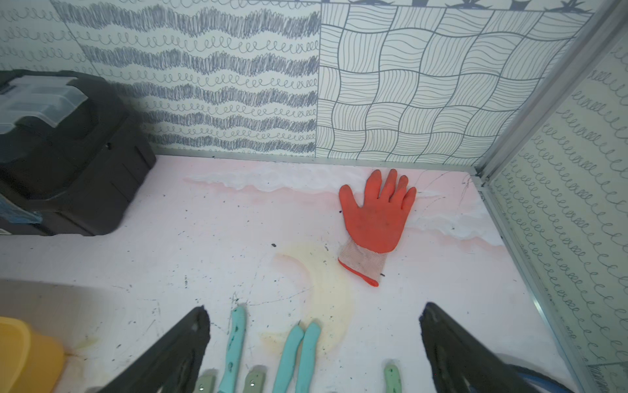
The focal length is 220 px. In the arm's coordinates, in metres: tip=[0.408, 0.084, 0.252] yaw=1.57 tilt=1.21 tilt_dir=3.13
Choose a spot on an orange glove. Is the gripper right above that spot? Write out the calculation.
Orange glove: pixel (376, 221)
Going straight down, the gripper lands at: (305, 377)
Error right in the image ≈ 0.117 m
Error up in the image ≈ 0.200 m
Image right, in the arm's axes = (cos(yaw), sin(yaw)) = (cos(1.57), sin(1.57)) = (0.001, 1.000)
Image up, in the arm's axes = (-sin(yaw), cos(yaw)) = (-1.000, 0.001)
Move = error right × image right + error up × image up = 0.117 × (0.001, 1.000) + 0.200 × (-1.000, 0.001) = (-0.200, 0.117) m
Target = tip + move = (0.408, 0.084) + (-0.200, 0.117) = (0.208, 0.201) m
Length of the move = √((-0.200)² + 0.117²) = 0.232 m
Lined up (within 0.02 m)? 0.232 ≥ 0.02, so no
